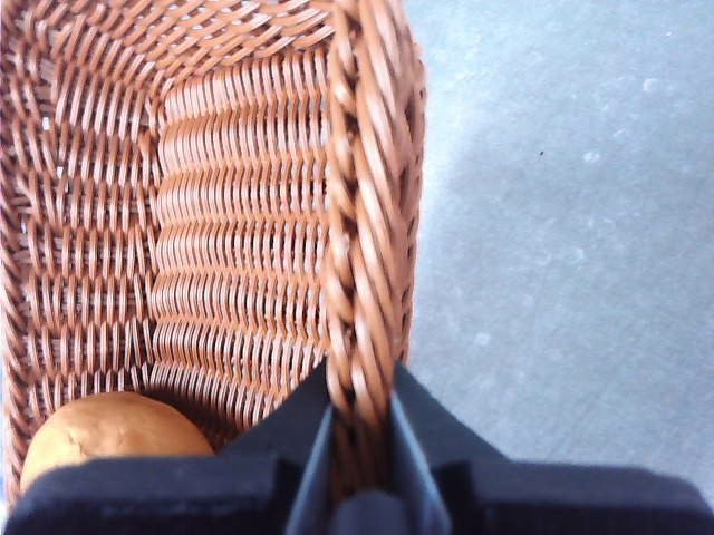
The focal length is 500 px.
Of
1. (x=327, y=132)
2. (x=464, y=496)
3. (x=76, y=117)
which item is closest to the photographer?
(x=464, y=496)

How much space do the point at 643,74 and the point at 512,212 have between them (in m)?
0.168

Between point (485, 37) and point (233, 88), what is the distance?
1.251ft

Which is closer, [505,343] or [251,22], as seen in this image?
[251,22]

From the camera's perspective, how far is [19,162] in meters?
0.199

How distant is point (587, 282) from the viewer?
390 millimetres

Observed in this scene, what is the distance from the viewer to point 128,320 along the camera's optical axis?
0.728 ft

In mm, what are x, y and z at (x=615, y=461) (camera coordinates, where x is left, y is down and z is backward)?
(-169, 134, -344)

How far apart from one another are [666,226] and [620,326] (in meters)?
0.087

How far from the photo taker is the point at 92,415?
172 millimetres

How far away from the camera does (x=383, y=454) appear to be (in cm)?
9.5

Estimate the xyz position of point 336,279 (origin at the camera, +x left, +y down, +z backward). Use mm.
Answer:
(6, 3, -98)

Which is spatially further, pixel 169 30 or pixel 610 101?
pixel 610 101

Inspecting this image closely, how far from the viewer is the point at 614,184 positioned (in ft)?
1.350

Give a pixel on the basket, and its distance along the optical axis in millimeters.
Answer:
(223, 222), 203 millimeters

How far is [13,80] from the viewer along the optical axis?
19.6cm

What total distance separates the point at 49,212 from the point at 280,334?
4.38 inches

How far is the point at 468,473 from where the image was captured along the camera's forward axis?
65 mm
